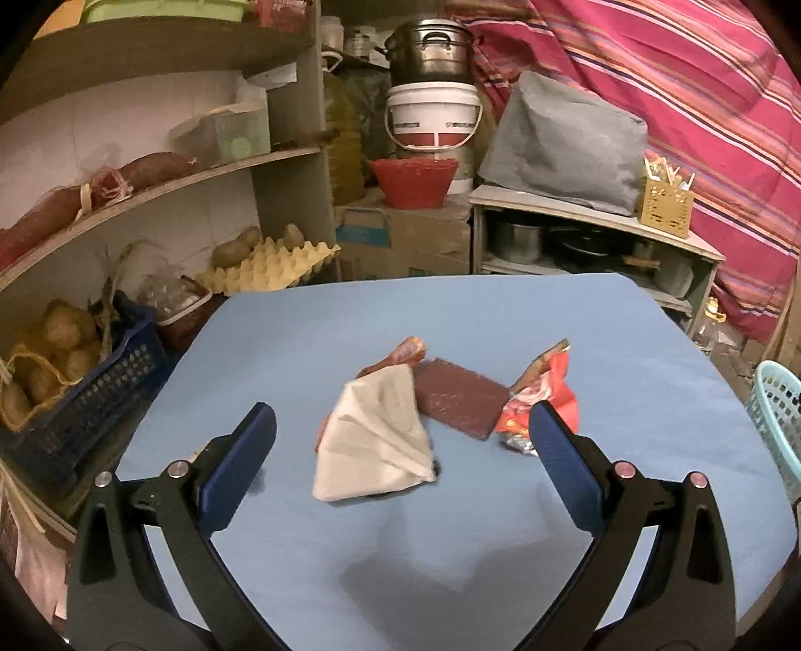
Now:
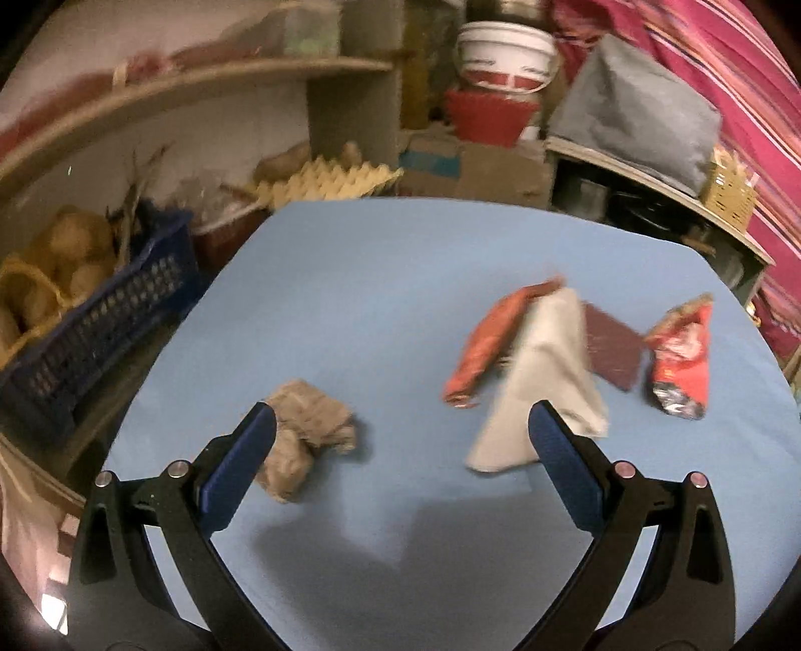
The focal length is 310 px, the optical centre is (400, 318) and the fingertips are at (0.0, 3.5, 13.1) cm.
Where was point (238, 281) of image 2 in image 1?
[198, 362]
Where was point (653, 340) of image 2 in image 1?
[517, 390]
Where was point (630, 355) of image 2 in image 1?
[489, 406]
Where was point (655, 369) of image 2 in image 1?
[499, 420]
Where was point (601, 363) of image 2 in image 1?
[453, 418]
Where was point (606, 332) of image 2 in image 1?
[462, 389]
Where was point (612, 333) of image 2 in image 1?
[469, 389]
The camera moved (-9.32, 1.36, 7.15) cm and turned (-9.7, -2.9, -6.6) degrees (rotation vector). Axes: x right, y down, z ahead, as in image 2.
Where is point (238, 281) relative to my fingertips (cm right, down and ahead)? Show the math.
Same point in image 1: (198, 362)
Lens distortion: too large to triangulate
Depth by eye ~ 26.6 cm
Right of the camera ~ -15.6 cm
Down from the camera ~ -3.6 cm
From the fingertips = (right, down, depth) - fingertips = (-15.6, -3.6, 26.6) - (0.0, 3.5, 13.1) = (-15.6, -7.1, 13.5) cm
Between the fingers? no
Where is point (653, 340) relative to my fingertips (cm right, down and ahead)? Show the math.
Same point in image 1: (517, 390)
Lens distortion: too large to triangulate
Depth by eye ~ 18.9 cm
Right of the camera ~ 20.5 cm
Down from the camera ~ 1.8 cm
From the fingertips = (right, down, depth) - fingertips = (20.5, 1.8, 18.9) - (0.0, 3.5, 13.1) = (20.5, -1.7, 5.8) cm
Between the fingers? no
